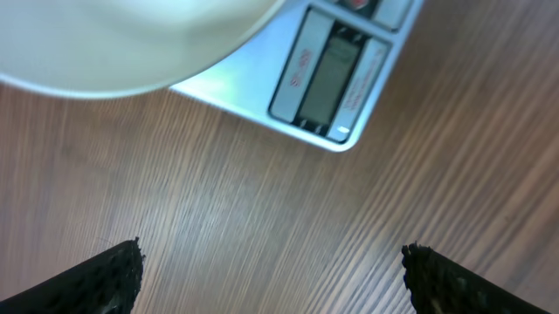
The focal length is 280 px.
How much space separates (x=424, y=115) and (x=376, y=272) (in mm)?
127

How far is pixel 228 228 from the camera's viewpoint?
0.220 m

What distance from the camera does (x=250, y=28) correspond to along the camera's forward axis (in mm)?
90

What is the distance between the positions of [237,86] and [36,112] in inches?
6.03

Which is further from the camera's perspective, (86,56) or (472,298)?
(86,56)

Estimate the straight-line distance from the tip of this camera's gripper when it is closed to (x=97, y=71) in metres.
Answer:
0.101

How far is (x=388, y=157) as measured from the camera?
0.663 feet

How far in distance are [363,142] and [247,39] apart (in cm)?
13.2

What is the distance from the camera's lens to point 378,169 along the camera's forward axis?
0.671 feet

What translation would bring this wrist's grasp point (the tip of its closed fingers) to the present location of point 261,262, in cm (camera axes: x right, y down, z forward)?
(-1.4, 5.0, 13.1)

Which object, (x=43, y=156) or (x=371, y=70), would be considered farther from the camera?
(x=43, y=156)

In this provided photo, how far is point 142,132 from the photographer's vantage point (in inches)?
7.97

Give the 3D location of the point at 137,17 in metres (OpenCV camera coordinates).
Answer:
(-0.074, -0.073, 0.145)

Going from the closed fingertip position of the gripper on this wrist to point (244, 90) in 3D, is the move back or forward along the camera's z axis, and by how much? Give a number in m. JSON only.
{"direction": "forward", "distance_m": 0.075}

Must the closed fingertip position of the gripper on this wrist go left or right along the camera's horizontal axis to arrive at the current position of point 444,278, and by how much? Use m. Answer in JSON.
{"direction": "right", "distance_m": 0.047}

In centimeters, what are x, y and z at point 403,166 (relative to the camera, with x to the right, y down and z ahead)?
(8.8, 0.6, 20.3)

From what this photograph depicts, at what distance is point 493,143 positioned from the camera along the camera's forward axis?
7.77 inches

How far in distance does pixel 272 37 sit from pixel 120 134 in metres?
0.129

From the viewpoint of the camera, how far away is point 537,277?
0.223m

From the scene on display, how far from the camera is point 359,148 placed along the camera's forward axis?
20.1cm

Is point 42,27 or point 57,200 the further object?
point 57,200

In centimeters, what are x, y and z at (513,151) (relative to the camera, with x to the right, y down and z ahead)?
(16.5, -0.5, 19.8)

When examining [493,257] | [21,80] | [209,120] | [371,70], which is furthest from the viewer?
[493,257]

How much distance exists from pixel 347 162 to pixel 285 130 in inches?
2.18

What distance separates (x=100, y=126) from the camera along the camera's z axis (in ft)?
0.664

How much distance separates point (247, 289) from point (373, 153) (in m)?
0.149

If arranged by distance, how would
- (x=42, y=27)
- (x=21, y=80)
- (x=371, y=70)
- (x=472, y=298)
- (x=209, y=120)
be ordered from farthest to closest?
(x=209, y=120) > (x=371, y=70) > (x=42, y=27) > (x=21, y=80) > (x=472, y=298)
